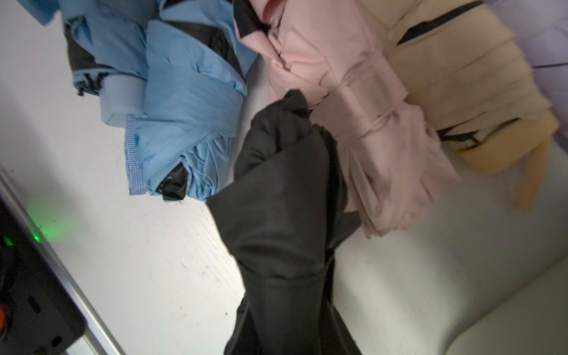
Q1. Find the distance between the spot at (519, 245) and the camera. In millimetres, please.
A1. Looks like 164 millimetres.

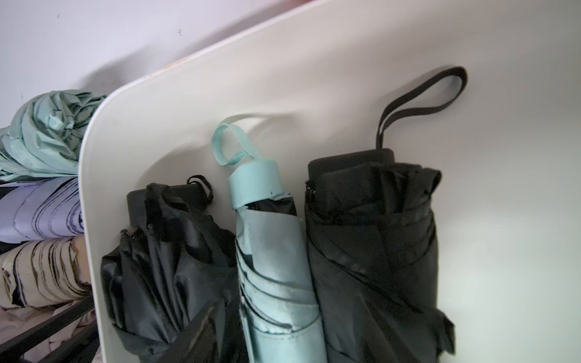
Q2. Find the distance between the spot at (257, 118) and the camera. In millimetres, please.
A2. Looks like 176 millimetres.

